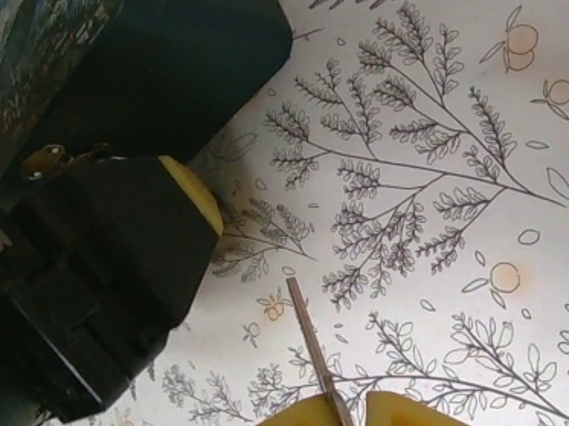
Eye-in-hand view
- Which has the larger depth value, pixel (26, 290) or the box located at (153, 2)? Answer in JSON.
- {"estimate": "box located at (153, 2)"}
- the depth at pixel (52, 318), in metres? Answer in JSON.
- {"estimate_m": 0.163}
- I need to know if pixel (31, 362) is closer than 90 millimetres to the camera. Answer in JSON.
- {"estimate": false}
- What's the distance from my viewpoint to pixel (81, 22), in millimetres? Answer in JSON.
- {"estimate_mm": 192}
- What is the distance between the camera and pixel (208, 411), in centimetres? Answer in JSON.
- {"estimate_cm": 26.0}
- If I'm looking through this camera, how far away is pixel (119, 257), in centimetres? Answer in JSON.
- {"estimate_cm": 18.8}
